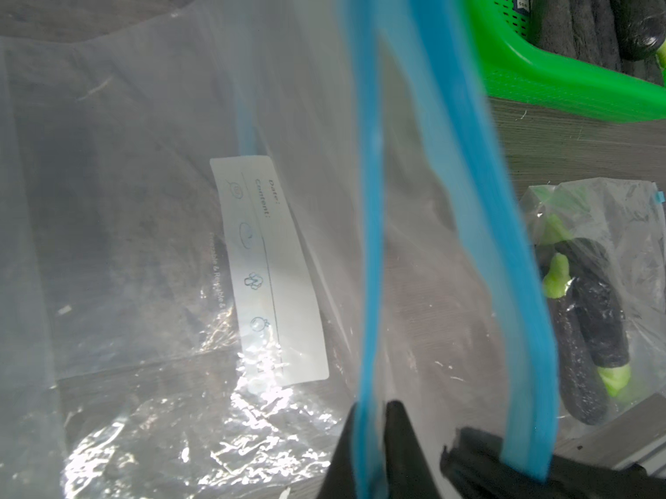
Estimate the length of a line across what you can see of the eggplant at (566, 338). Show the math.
True span ≈ 14.0 cm
Endpoints: (547, 273), (593, 424)
Span in pixels = √((593 - 547)² + (424 - 273)²) = 158 px
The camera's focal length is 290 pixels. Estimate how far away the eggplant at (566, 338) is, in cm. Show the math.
Distance from the camera = focal length · true span / span in pixels = 290 · 14.0 / 158 = 25.7 cm
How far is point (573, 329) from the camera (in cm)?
24.5
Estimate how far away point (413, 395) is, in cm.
24.9
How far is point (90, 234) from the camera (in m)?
0.162
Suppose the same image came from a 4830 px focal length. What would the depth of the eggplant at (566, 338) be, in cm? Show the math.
Distance from the camera = focal length · true span / span in pixels = 4830 · 14.0 / 158 = 428.0 cm
